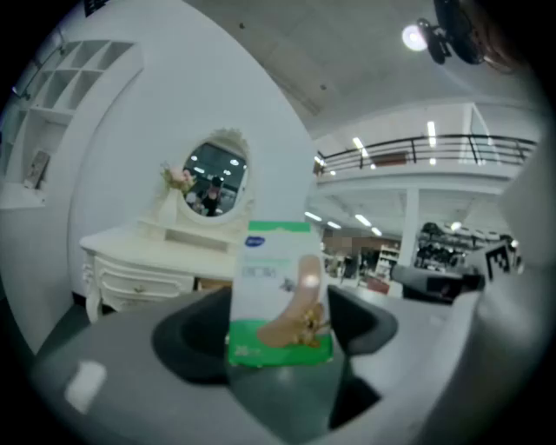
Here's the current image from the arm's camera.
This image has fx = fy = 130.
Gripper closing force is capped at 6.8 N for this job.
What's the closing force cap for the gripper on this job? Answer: 6.8 N
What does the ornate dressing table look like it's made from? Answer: It looks like painted wood.
Estimate the distance that separates the point at (367, 114) and the small green-and-white box @ (281, 290). Answer: 549.7 cm
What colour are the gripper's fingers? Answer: Black.
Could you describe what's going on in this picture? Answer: A gripper is at a box with a picture of an adhesive bandage on it, above a grey surface. Behind it is a white dressing table with an oval mirror and some flowers. To the right is a large indoor space with bright ceiling lights and a railed upper level.
